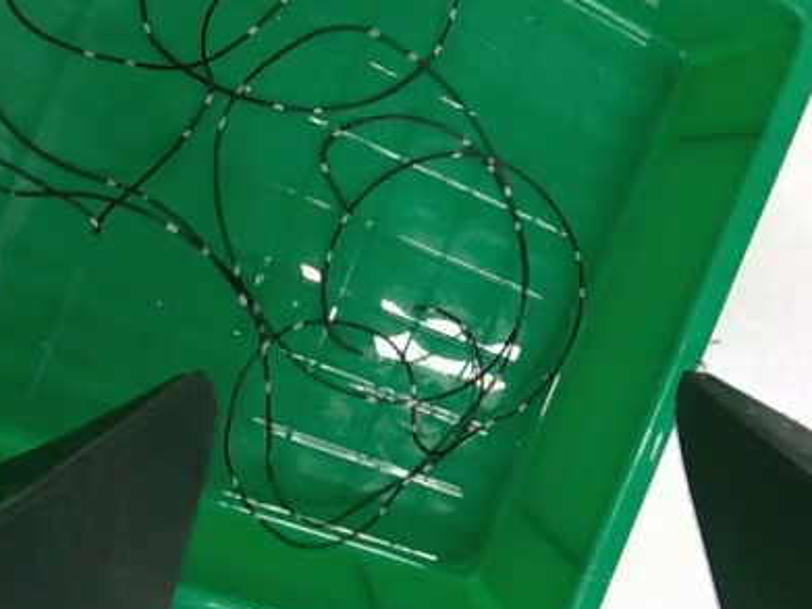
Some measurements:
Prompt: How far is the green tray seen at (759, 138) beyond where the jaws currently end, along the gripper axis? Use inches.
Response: 4.7

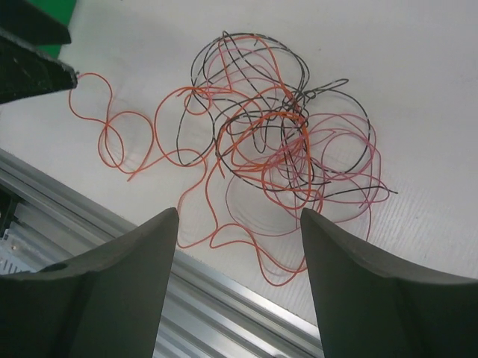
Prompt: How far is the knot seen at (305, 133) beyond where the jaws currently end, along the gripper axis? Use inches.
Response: 5.8

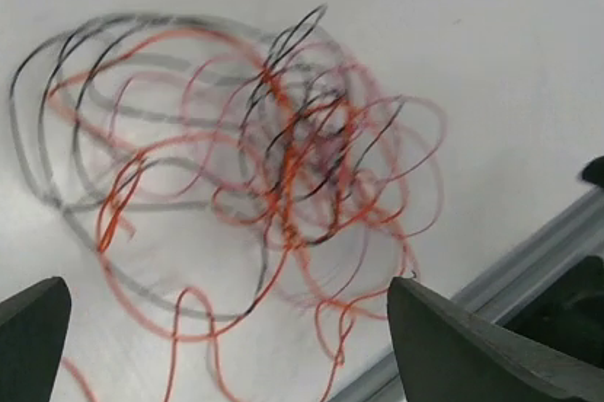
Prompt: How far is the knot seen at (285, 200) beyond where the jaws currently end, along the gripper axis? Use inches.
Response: 6.0

